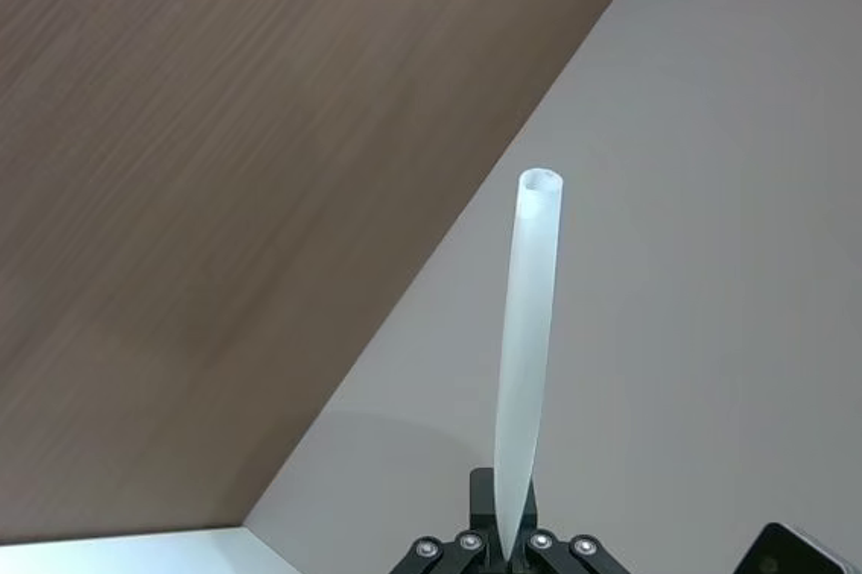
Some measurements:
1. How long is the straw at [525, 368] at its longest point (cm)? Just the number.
10.3
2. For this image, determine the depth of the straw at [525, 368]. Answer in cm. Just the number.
15.8
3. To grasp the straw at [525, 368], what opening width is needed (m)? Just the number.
0.012
